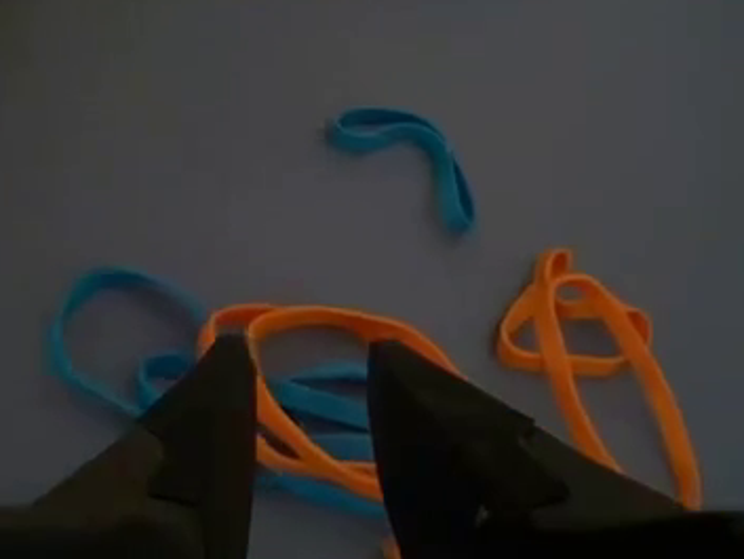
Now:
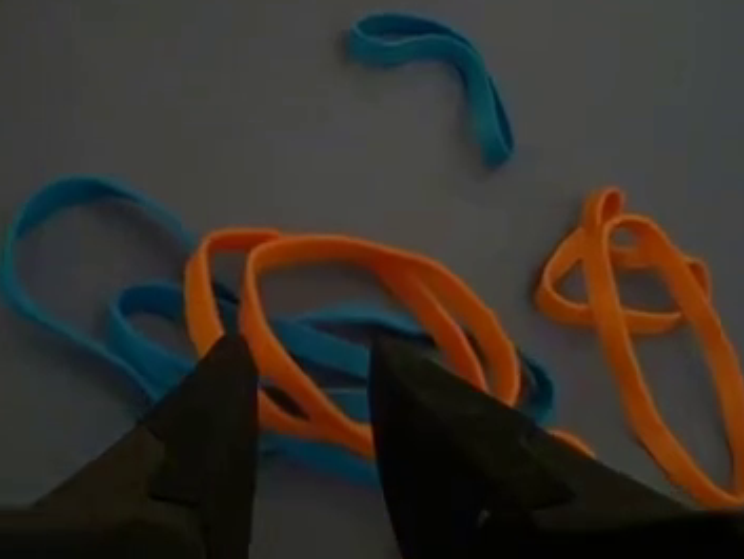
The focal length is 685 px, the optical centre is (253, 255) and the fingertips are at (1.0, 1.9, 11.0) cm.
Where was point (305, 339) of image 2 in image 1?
[295, 394]
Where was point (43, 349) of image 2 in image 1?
[86, 411]
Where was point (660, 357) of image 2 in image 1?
[605, 397]
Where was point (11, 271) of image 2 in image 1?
[59, 347]
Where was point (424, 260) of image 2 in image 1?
[396, 324]
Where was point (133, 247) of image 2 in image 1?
[155, 323]
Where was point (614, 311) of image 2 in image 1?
[560, 356]
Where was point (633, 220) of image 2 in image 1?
[578, 279]
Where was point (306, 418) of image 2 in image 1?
[297, 458]
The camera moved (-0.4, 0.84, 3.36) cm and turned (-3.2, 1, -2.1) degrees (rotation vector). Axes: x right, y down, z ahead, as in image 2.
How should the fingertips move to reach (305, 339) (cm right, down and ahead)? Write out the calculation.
In image 1: (295, 394)
Lens distortion: small
With the camera's turn undone = (295, 394) rotated by (3.2, -1, 2.1) degrees = (278, 356)
Parallax in x = 278 - 305 = -27 px
Pixels from centre = 278 - 253 = 25 px
Depth = (focal length × move right - pixels from centre × move ahead) / parallax = (685 × (-0.4) - 25 × 3.36) / (-27) = (-274 - 84) / (-27) = -358 / (-27) = 13.3 cm
Right of the camera = (x - centre x) × depth / focal length = (305 - 253) × 13.3 / 685 = 1.0 cm
Down from the camera = (y - centre y) × depth / focal length = (339 - 255) × 13.3 / 685 = 1.6 cm
From the fingertips = (right, down, depth) - fingertips = (1.0, 1.6, 13.3) - (1.0, 1.9, 11.0) = (0.0, -0.3, 2.3) cm
Is that point where the fingertips would close? no
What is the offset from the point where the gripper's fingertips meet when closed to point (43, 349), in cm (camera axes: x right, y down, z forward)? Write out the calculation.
In image 1: (86, 411)
Lens distortion: small
With the camera's turn undone = (86, 411) rotated by (3.2, -1, 2.1) degrees = (70, 365)
Parallax in x = 70 - 43 = 27 px
Pixels from centre = 70 - 253 = -183 px
Depth = (focal length × move right - pixels from centre × move ahead) / parallax = (685 × (-0.4) - (-183) × 3.36) / 27 = (-274 - (-614.88)) / 27 = 340.88 / 27 = 12.6 cm
Right of the camera = (x - centre x) × depth / focal length = (43 - 253) × 12.6 / 685 = -3.9 cm
Down from the camera = (y - centre y) × depth / focal length = (349 - 255) × 12.6 / 685 = 1.7 cm
From the fingertips = (right, down, depth) - fingertips = (-3.9, 1.7, 12.6) - (1.0, 1.9, 11.0) = (-4.9, -0.2, 1.6) cm
Is that point where the fingertips would close? no
